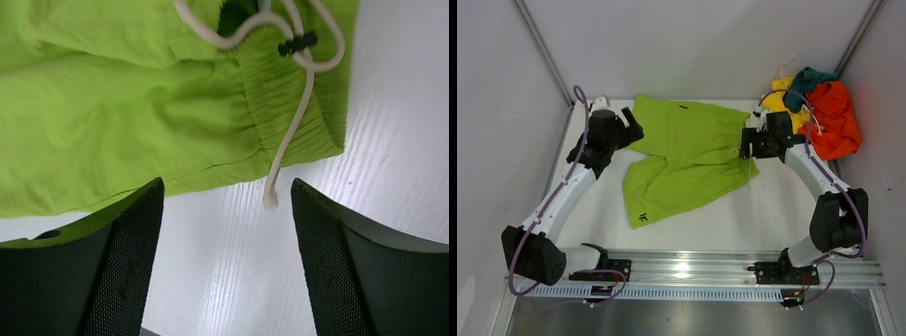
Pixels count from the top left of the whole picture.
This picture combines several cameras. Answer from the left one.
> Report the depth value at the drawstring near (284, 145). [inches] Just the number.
8.4
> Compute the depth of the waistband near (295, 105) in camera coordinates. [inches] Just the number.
8.1
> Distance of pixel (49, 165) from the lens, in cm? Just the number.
30.4
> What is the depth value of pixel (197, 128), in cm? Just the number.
24.0
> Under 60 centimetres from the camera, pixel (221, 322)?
Yes
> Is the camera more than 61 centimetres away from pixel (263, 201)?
No
